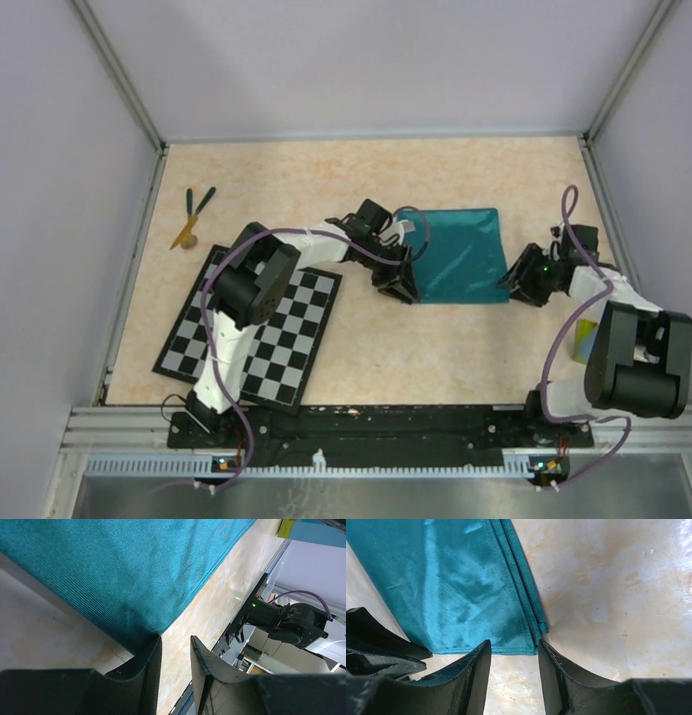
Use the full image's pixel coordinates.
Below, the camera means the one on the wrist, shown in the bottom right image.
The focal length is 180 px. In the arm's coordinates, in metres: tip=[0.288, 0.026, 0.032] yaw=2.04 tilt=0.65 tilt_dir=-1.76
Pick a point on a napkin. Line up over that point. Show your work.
Napkin: at (460, 588)
Spot straight below the gripper: (524, 632)
Offset right in the image ≈ -0.076 m
Offset up in the image ≈ 0.029 m
Image right, in the arm's axes = (cos(yaw), sin(yaw)) = (cos(2.04), sin(2.04)) = (-0.452, 0.892)
Image up, in the arm's axes = (-sin(yaw), cos(yaw)) = (-0.892, -0.452)
Move = offset right × image right + offset up × image up = -0.076 × (-0.452, 0.892) + 0.029 × (-0.892, -0.452) = (0.008, -0.081) m
Target = tip + move = (0.288, 0.026) + (0.008, -0.081) = (0.296, -0.055) m
Distance to move = √(0.008² + (-0.081)²) = 0.081 m
Already lined up (within 0.02 m)? 0.081 ≥ 0.02, so no
